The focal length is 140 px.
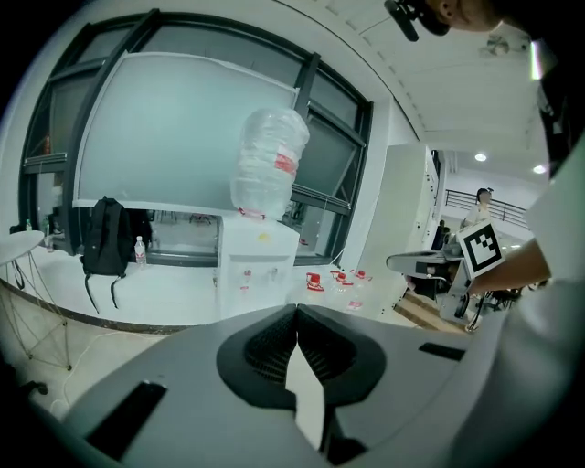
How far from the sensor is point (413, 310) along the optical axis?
1.32 meters

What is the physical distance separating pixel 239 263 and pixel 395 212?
1.34 m

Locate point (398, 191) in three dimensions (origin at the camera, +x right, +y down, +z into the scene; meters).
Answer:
(0.974, -0.402, 1.089)

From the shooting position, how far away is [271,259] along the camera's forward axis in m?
0.54

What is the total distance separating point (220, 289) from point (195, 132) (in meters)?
1.03

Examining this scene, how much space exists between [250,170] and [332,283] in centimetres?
97.5

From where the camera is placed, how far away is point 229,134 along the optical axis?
823mm

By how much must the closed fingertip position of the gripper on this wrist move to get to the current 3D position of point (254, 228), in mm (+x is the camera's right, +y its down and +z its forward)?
(-144, -71, 354)

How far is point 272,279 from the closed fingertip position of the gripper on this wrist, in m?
0.52

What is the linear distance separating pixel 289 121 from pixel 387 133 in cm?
143.8

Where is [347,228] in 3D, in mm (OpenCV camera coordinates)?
(622, -71, 1543)

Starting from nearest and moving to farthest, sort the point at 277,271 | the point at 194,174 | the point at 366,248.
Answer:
the point at 277,271, the point at 194,174, the point at 366,248

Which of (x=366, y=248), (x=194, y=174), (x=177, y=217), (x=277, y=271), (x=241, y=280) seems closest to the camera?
(x=241, y=280)

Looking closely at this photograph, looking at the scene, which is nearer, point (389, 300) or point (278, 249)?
point (278, 249)

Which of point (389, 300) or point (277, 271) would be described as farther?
point (389, 300)

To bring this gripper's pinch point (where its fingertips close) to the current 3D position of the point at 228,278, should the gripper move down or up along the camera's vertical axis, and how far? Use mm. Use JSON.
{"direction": "down", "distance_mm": 109}

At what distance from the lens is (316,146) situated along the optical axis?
1.18m

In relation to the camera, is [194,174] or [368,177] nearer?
[194,174]

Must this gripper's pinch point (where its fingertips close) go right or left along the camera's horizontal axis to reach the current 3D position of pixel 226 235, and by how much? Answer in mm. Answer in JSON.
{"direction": "left", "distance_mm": 229}

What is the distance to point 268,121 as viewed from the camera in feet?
1.35

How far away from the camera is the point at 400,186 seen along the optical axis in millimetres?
1066

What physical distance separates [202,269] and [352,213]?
155.7 centimetres

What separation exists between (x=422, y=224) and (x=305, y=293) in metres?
1.35

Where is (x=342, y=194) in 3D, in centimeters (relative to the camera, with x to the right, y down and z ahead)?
(57.8, -48.2, 157.9)

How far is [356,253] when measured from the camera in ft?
4.65

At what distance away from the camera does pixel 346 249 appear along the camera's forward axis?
60.37 inches

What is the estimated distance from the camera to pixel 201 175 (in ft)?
2.69
